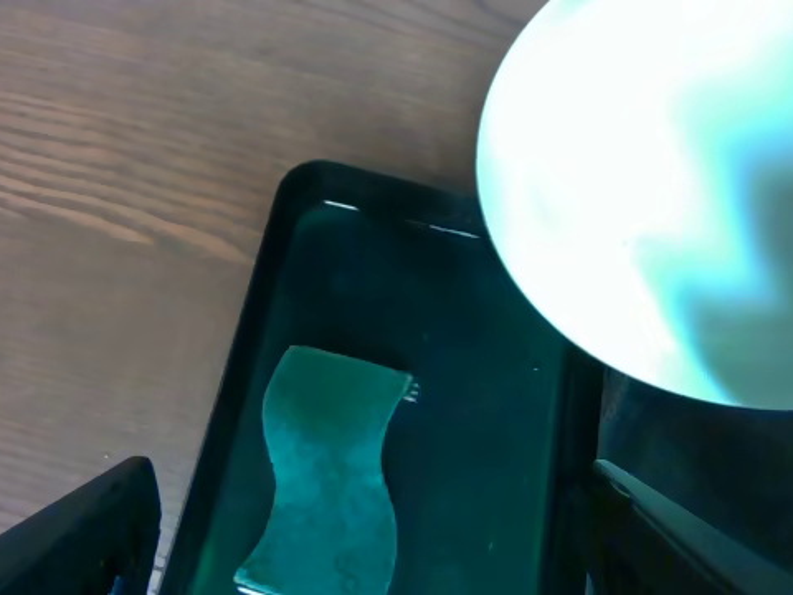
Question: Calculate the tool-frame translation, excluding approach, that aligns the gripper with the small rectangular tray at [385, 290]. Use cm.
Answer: The in-plane displacement from the gripper axis to the small rectangular tray at [385, 290] amounts to 1.0 centimetres to the right and 6.3 centimetres down.

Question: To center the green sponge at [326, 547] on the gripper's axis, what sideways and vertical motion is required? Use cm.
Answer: Aligning the claw with the green sponge at [326, 547] in the tool frame takes 2.0 centimetres to the left and 14.0 centimetres down.

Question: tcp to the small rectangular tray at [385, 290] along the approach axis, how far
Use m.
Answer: The small rectangular tray at [385, 290] is 0.216 metres ahead.

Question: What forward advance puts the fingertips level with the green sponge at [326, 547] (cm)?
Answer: 10.0 centimetres or so.

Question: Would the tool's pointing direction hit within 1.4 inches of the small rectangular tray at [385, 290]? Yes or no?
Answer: No.

